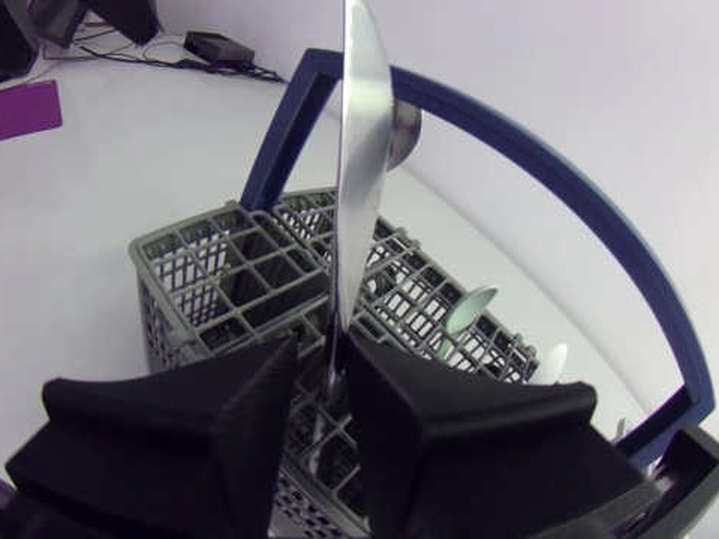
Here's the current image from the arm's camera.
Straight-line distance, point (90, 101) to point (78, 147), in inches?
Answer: 6.8 in or so.
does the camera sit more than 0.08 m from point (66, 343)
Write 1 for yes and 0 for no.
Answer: 1
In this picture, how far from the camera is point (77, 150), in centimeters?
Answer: Roughly 29.4 cm from the viewpoint.
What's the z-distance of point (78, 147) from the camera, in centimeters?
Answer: Looks like 29.9 cm.
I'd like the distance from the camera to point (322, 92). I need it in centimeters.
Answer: I'd say 12.6 cm.
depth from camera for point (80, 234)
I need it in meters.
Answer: Around 0.230 m.
